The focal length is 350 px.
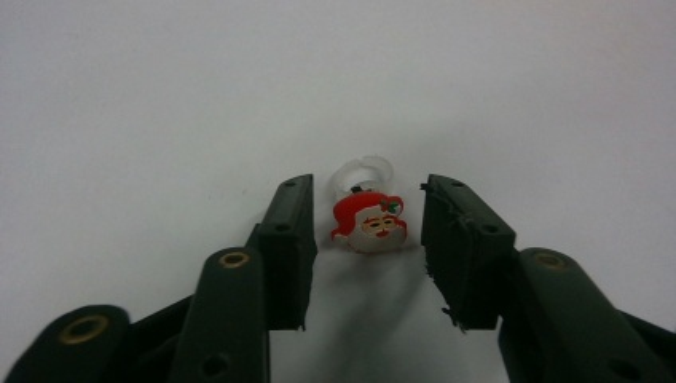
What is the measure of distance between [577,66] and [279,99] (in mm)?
124

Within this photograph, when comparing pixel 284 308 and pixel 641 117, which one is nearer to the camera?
pixel 284 308

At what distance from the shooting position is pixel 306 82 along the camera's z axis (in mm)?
146

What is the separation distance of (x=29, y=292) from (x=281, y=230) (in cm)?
10.3

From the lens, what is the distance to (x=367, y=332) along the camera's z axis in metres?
0.10

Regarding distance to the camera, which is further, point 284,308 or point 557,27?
point 557,27

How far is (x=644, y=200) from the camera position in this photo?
11.7 centimetres

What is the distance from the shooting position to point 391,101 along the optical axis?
14.0 cm

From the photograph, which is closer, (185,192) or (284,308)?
(284,308)

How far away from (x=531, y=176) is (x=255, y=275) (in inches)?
4.12

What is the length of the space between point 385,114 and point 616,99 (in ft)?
0.30

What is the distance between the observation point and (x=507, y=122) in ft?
0.44

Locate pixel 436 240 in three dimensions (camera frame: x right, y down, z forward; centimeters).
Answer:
(2.5, 1.2, 8.8)

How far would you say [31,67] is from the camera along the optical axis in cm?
15.9

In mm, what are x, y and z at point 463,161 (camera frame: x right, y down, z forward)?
(46, -11, 127)

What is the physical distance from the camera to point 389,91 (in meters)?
0.14

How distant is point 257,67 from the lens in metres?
0.15

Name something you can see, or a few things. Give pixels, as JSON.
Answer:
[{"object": "small Santa-face ring", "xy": [369, 219]}]
